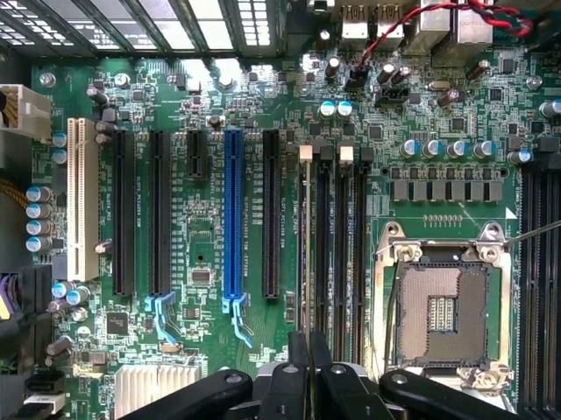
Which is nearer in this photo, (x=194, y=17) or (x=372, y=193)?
(x=194, y=17)

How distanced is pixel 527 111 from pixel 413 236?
9.4 cm

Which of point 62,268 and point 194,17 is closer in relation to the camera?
point 194,17

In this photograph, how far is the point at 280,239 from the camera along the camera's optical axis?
0.631 ft

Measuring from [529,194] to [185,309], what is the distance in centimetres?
20.0

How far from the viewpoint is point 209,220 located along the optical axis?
193 millimetres

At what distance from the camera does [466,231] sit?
191mm

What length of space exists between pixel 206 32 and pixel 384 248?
14.6cm

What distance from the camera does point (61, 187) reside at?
19.1 centimetres

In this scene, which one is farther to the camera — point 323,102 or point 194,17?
point 323,102

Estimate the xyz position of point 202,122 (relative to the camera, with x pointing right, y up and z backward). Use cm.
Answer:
(-4.4, 5.1, -19.3)

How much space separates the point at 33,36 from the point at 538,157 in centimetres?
27.3

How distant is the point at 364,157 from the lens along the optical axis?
0.173 meters

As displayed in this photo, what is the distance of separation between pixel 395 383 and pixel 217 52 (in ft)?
0.582

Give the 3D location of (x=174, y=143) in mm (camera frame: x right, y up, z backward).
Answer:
(-59, 40, -193)

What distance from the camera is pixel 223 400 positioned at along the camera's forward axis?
0.085 metres

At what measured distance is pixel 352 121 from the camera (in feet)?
0.630

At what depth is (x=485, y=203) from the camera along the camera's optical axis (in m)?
0.191

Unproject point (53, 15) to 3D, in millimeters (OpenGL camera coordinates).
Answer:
(-101, 89, -153)

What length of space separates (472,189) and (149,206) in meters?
0.176

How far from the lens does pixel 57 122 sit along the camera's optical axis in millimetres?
192
